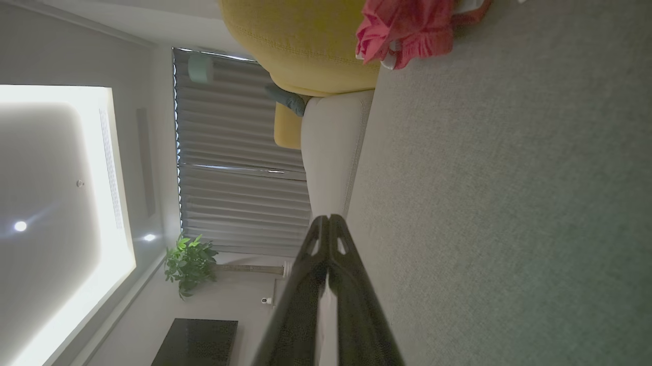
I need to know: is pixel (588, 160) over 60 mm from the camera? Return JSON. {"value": true}
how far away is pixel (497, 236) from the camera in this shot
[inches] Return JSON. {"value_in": 5.5}
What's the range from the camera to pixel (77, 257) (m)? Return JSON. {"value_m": 2.444}
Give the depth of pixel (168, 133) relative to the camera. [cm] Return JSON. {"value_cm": 354.1}
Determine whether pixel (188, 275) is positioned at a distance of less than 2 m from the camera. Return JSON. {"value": false}
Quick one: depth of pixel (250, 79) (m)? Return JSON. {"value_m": 3.486}
